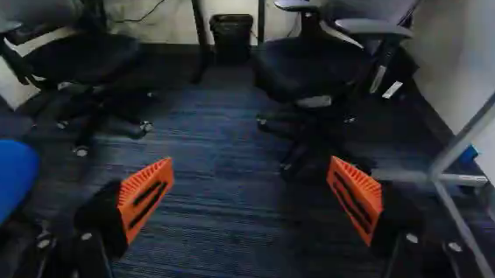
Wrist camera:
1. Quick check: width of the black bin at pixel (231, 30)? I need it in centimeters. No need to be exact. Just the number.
31
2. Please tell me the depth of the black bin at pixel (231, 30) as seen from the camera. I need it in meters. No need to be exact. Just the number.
1.76
